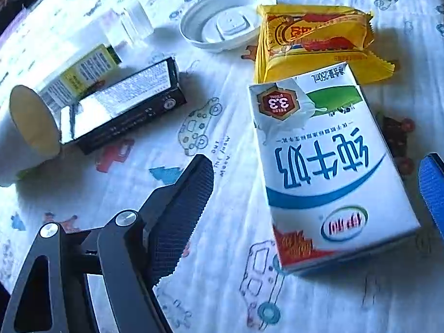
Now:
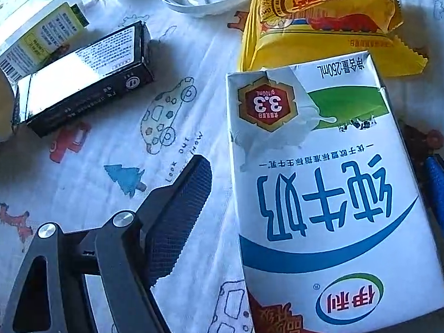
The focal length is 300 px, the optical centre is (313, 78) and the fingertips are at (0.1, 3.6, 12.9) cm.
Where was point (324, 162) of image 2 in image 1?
[320, 136]
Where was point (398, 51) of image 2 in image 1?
[371, 61]
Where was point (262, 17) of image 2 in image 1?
[269, 46]
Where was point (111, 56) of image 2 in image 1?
[150, 84]
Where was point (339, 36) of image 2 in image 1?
[326, 54]
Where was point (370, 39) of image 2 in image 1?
[349, 54]
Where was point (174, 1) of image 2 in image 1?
[195, 40]
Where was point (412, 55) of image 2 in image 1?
[382, 63]
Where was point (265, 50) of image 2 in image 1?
[273, 69]
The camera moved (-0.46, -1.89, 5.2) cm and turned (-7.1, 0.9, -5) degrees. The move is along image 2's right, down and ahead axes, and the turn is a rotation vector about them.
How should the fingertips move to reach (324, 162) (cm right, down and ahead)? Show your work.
In image 1: (320, 136)
Lens distortion: small
Corrected for the turn = (320, 136) rotated by (7.1, -0.9, 5) degrees = (312, 98)
Parallax in y = 98 − 162 = -64 px
Pixels from centre = 98 − 78 = 20 px
Depth = (focal length × move down − pixels from centre × move ahead) ÷ parallax = (300 × (-1.89) − 20 × 5.2) ÷ (-64) = (-567 − 104) ÷ (-64) = -671 ÷ (-64) = 10.5 cm
Right of the camera = (x − centre x) × depth ÷ focal length = (324 − 313) × 10.5 ÷ 300 = 0.4 cm
Down from the camera = (y − centre y) × depth ÷ focal length = (162 − 78) × 10.5 ÷ 300 = 2.9 cm
From the fingertips = (right, down, depth) − fingertips = (0.4, 2.9, 10.5) − (0.1, 3.6, 12.9) = (0.3, -0.7, -2.4) cm
Would the fingertips close on that exact spot? maybe
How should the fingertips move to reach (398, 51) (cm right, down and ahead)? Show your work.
In image 1: (371, 61)
Lens distortion: small
Corrected for the turn = (371, 61) rotated by (7.1, -0.9, 5) degrees = (370, 28)
Parallax in x = 370 − 398 = -28 px
Pixels from centre = 370 − 313 = 57 px
Depth = (focal length × move right − pixels from centre × move ahead) ÷ parallax = (300 × (-0.46) − 57 × 5.2) ÷ (-28) = (-138 − 296.4) ÷ (-28) = -434.4 ÷ (-28) = 15.5 cm
Right of the camera = (x − centre x) × depth ÷ focal length = (398 − 313) × 15.5 ÷ 300 = 4.4 cm
Down from the camera = (y − centre y) × depth ÷ focal length = (51 − 78) × 15.5 ÷ 300 = -1.4 cm
From the fingertips = (right, down, depth) − fingertips = (4.4, -1.4, 15.5) − (0.1, 3.6, 12.9) = (4.3, -5.0, 2.6) cm
Would the fingertips close on that exact spot? no
